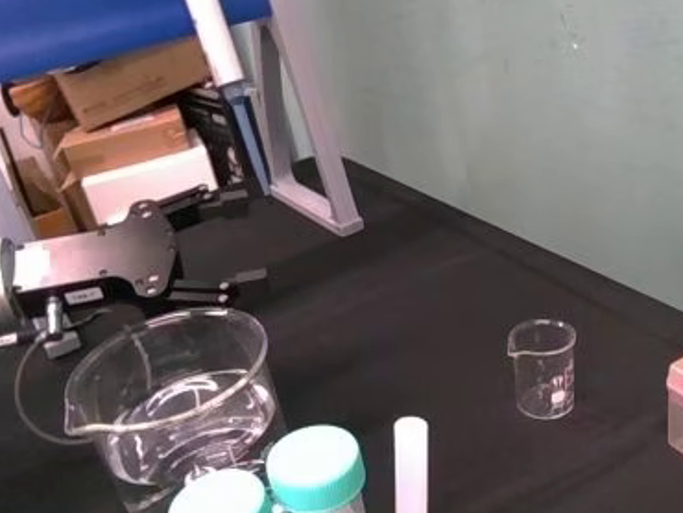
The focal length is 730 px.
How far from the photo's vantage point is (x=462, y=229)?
67.9cm

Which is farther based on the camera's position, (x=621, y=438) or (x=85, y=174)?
(x=85, y=174)

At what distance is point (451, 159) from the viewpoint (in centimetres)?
121.8

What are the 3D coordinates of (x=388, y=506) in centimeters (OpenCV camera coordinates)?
(2.6, 13.9, 39.4)

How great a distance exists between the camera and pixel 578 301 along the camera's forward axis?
537mm

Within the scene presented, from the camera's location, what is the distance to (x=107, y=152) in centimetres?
182.3

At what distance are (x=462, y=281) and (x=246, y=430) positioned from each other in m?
0.307

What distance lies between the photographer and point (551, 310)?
20.99 inches

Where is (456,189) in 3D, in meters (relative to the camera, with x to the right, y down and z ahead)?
(0.197, -0.113, 1.234)

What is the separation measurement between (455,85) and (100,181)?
3.193 feet

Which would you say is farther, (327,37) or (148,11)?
(327,37)

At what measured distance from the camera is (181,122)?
1.835m

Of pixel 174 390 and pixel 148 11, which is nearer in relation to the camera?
pixel 174 390

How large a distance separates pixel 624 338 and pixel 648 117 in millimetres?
422

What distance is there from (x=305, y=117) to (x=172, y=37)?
130 mm

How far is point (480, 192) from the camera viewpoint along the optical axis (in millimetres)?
1176

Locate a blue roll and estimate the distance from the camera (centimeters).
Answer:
(95, 11), 60.3 centimeters

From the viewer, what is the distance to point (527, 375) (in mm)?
419
